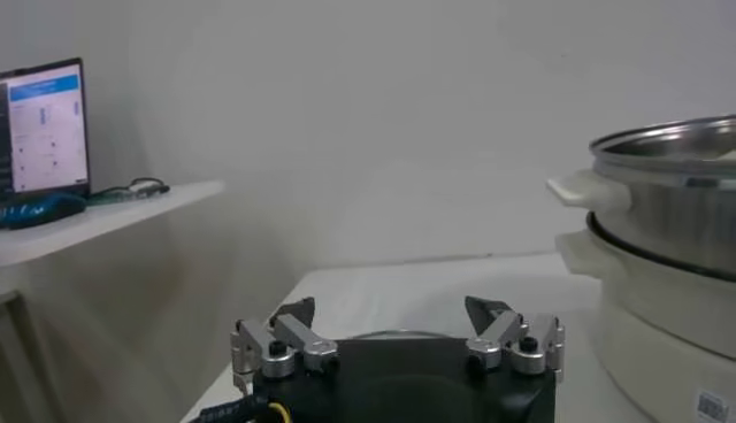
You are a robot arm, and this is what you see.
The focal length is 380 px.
Question: Depth of the laptop at <44, 127> from the viewer?
A: 39.5 centimetres B: 69.8 centimetres
Answer: B: 69.8 centimetres

Question: Depth of the spot at <673, 72> from the viewer?
A: 55.8 centimetres B: 201.5 centimetres C: 29.4 centimetres D: 106.0 centimetres
Answer: A: 55.8 centimetres

Question: Depth of the spot at <281, 66> from the viewer?
A: 42.3 centimetres B: 107.5 centimetres C: 26.5 centimetres D: 67.4 centimetres
Answer: D: 67.4 centimetres

Question: Depth of the spot at <24, 372> from the viewer?
A: 102.1 centimetres B: 151.8 centimetres
Answer: A: 102.1 centimetres

